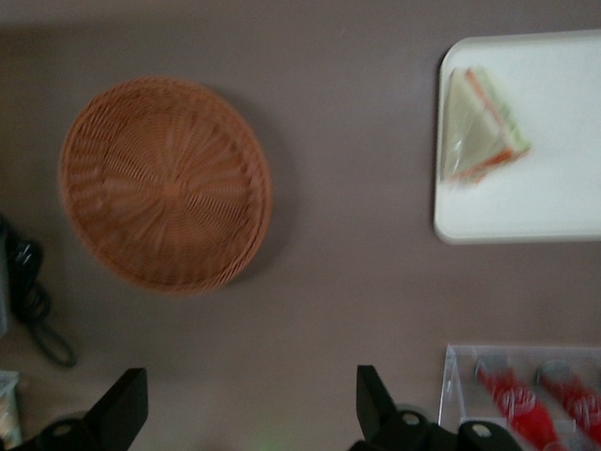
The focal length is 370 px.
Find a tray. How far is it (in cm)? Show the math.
Position in the image: (554, 202)
Opposite edges: (517, 36), (517, 241)
Span in the image = 241 - 36 = 205 px
True span: about 26.7 cm
Distance from the camera = focal length * true span / span in the image = 370 * 26.7 / 205 = 48.2 cm
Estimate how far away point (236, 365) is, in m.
0.58
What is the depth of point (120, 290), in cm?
57.0
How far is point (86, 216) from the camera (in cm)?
50.6
